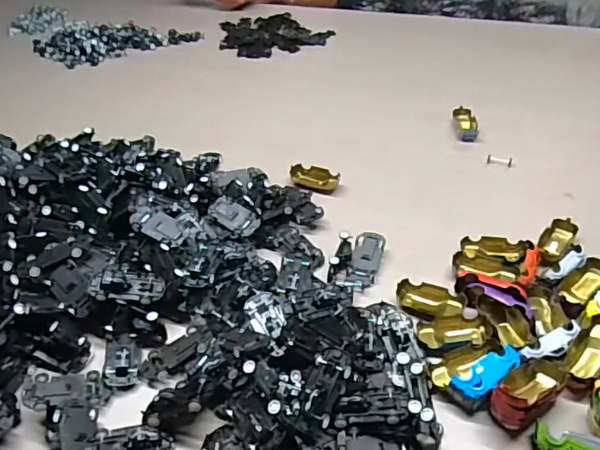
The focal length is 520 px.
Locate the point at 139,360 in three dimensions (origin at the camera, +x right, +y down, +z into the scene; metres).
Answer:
(-0.141, 0.119, 0.460)

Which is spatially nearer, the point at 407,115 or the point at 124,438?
the point at 124,438

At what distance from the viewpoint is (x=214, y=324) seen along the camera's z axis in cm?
48.3

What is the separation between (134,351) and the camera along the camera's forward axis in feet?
1.52

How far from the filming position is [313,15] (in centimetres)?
107.8

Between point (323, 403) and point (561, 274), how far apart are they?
0.27 meters

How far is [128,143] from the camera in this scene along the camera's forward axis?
69.0 centimetres

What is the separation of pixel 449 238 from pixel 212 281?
263 millimetres

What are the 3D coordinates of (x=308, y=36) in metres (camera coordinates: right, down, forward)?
(0.017, -0.371, 1.014)

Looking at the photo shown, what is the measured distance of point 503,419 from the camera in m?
0.38

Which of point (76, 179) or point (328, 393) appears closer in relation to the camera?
point (328, 393)

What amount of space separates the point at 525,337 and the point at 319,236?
0.23m

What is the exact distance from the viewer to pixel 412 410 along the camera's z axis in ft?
1.25

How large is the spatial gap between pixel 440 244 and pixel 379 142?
8.75 inches

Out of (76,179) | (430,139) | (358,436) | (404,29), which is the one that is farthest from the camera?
(404,29)

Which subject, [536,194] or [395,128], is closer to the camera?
[536,194]

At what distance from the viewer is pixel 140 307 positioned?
478mm

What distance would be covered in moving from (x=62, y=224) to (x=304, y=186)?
10.80 inches

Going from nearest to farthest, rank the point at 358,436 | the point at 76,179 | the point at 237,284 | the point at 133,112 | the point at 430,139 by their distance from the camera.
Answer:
the point at 358,436, the point at 237,284, the point at 76,179, the point at 430,139, the point at 133,112

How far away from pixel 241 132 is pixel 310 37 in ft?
1.13

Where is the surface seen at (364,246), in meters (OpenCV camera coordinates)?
(0.068, 0.023, 0.540)

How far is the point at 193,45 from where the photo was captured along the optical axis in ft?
3.31

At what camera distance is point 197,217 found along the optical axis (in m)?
0.56
